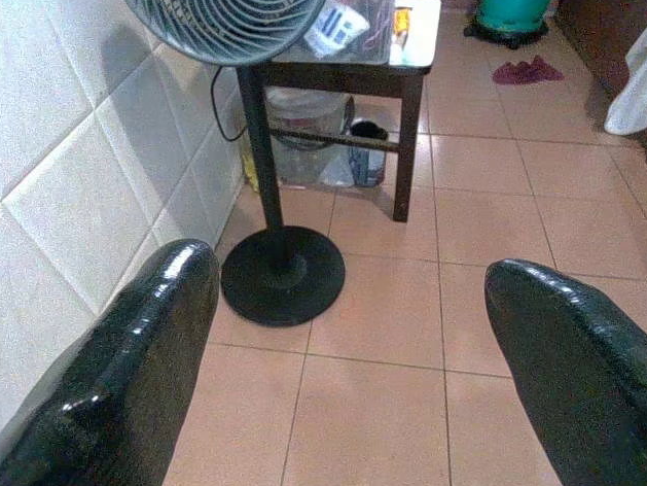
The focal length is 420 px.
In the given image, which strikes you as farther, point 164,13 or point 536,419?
point 164,13

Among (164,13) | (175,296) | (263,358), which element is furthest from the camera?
(263,358)

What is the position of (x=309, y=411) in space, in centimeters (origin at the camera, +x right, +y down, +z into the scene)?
(-2.8, 32.0, 79.2)

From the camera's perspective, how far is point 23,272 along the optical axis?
18.90 inches

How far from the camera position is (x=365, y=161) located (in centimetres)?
109.8

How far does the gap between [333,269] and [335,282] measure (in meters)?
0.036

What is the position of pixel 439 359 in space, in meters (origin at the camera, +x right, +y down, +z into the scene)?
(0.235, 0.237, 0.843)

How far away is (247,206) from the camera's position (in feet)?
3.667

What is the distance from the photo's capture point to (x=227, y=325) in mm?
902

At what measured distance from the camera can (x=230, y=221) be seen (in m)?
1.082

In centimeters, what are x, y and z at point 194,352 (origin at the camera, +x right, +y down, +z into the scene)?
(-2.7, 2.3, 8.7)

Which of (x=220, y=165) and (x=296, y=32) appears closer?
(x=296, y=32)

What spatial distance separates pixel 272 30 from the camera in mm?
475

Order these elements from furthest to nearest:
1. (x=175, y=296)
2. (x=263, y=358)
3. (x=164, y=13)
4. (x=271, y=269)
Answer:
(x=271, y=269), (x=263, y=358), (x=164, y=13), (x=175, y=296)

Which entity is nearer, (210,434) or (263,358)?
(210,434)

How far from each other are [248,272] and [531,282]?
2.952 ft

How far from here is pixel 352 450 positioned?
74.5 cm

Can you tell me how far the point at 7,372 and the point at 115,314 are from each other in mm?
536

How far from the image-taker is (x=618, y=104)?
124.7 centimetres

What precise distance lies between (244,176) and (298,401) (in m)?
0.632

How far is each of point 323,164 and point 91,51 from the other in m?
0.635

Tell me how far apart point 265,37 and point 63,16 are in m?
0.253

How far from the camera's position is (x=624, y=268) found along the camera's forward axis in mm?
960
